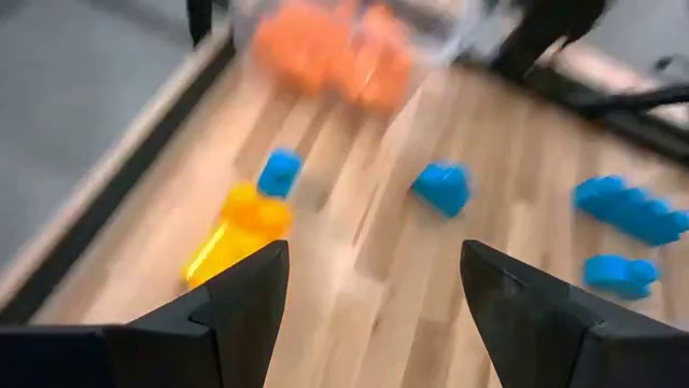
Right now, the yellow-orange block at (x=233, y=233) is 23 cm from the gripper tips.
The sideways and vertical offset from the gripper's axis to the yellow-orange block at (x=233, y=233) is 11 cm left and 8 cm down.
